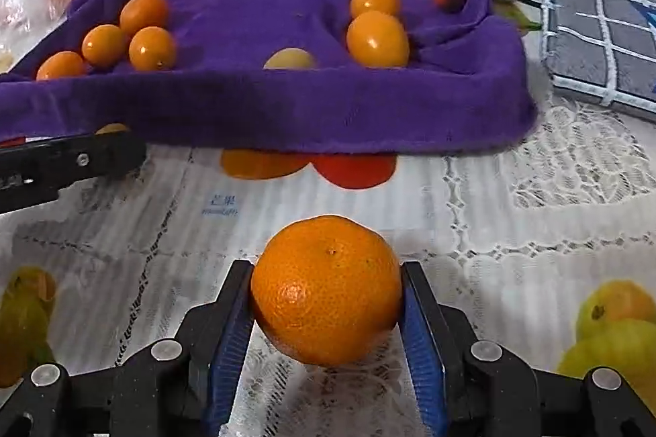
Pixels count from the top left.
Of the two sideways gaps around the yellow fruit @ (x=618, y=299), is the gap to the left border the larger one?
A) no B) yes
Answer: B) yes
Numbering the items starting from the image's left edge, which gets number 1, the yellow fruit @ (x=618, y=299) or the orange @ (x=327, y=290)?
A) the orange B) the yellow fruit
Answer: A) the orange
